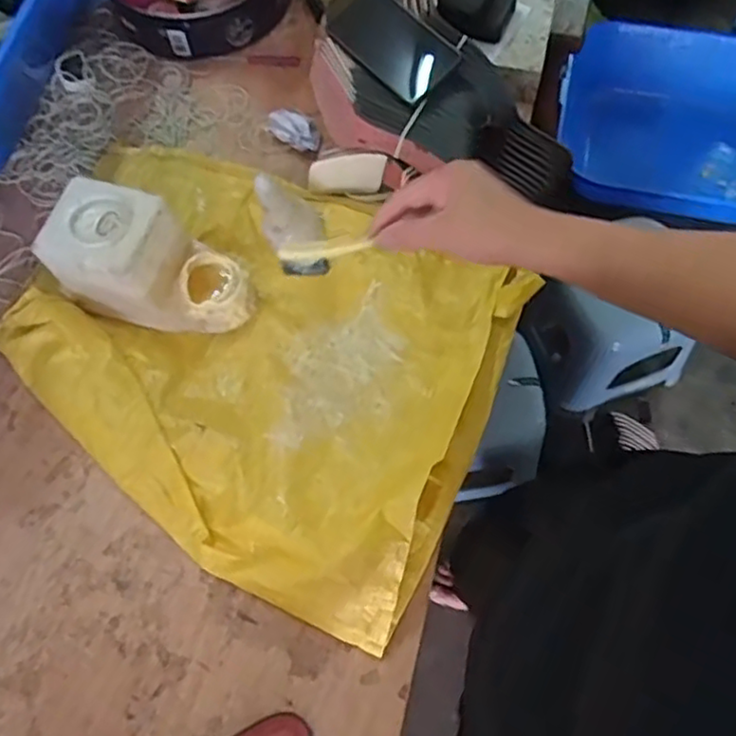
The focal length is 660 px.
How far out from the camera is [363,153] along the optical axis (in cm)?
75.0

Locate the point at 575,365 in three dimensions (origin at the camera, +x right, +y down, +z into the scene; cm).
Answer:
(43.9, -0.5, 139.3)

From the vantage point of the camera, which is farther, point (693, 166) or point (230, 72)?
point (693, 166)

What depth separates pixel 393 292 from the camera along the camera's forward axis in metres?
0.746

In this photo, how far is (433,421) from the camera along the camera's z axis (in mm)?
674

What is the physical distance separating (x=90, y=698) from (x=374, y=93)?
0.671 metres

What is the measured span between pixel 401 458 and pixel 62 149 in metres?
0.627

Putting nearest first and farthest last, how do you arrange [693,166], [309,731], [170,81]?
1. [309,731]
2. [170,81]
3. [693,166]

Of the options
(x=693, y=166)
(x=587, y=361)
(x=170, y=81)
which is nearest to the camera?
(x=170, y=81)

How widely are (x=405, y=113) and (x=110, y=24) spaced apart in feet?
1.829

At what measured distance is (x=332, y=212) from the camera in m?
0.792

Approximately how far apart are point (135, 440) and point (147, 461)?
27 mm

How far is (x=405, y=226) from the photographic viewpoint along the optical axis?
482 mm

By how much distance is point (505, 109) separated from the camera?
76.9cm

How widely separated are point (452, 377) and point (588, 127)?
1.270 m

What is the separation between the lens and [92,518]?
0.682 meters

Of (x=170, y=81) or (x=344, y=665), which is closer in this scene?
(x=344, y=665)

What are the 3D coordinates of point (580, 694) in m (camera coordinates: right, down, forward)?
(0.104, 0.160, 0.322)

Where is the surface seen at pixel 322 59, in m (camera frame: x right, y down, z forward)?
(-0.050, -0.340, 0.725)

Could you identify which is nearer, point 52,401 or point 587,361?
point 52,401

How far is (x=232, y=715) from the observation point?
60.6cm

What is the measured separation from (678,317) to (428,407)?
299 millimetres

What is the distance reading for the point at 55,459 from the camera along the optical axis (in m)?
0.718
